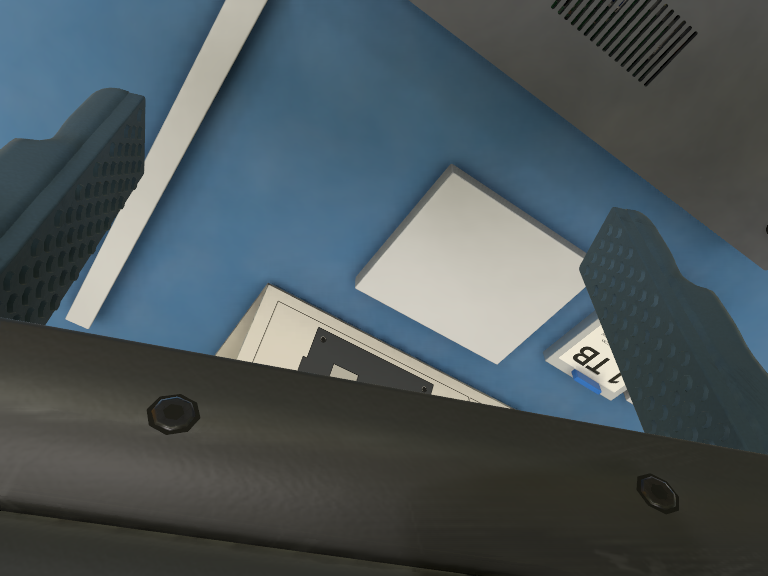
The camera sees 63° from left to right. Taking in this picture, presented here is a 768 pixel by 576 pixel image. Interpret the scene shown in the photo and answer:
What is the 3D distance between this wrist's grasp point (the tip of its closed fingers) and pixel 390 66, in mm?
194

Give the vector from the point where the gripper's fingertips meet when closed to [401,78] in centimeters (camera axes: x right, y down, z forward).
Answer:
(1.0, -8.6, 17.6)

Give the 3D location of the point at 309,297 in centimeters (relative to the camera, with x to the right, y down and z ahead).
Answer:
(-5.0, 0.6, 41.7)

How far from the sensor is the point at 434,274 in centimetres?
39.0

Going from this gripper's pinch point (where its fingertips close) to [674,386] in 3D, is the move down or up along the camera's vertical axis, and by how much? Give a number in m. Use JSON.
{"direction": "down", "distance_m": 0.042}

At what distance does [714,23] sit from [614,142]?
0.212 feet

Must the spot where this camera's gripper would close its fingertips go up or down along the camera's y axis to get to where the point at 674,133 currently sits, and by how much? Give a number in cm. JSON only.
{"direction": "up", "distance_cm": 5.2}

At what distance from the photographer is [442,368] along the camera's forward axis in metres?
0.458

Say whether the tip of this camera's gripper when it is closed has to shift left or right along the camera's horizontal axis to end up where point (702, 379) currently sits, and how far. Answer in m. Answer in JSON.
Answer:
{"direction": "right", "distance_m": 0.056}

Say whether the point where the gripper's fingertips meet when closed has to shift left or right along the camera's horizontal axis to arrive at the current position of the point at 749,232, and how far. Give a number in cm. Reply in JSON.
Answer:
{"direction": "right", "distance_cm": 20.2}

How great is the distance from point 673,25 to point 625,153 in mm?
62

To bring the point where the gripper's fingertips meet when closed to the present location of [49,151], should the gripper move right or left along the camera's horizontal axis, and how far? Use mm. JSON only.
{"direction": "left", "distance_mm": 58}

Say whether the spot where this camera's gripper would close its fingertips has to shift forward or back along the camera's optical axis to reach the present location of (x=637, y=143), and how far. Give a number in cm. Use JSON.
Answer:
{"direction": "forward", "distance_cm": 16.1}

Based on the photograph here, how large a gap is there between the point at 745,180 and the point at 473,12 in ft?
0.556

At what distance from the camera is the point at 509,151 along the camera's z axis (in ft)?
1.154

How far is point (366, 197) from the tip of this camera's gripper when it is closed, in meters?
0.222

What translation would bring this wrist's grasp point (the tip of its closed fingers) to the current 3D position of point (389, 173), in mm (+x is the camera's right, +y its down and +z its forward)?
(4, -42, 210)

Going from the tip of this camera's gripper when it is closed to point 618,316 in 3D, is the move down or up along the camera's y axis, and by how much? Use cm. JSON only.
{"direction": "down", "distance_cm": 3.0}

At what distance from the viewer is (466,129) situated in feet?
1.128

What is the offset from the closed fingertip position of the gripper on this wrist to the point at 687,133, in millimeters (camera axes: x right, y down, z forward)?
(150, -52, 157)
